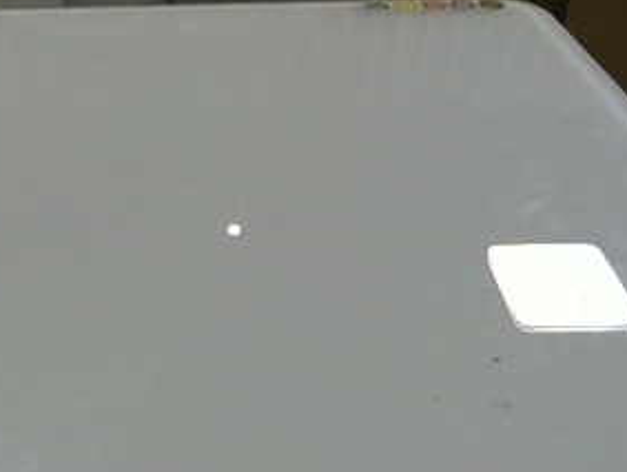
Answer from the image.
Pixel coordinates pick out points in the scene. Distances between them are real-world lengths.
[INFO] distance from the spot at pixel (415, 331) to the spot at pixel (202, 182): 0.192m
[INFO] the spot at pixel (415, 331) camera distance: 0.499m
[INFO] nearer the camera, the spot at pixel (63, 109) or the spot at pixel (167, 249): the spot at pixel (167, 249)
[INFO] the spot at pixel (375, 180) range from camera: 0.625m
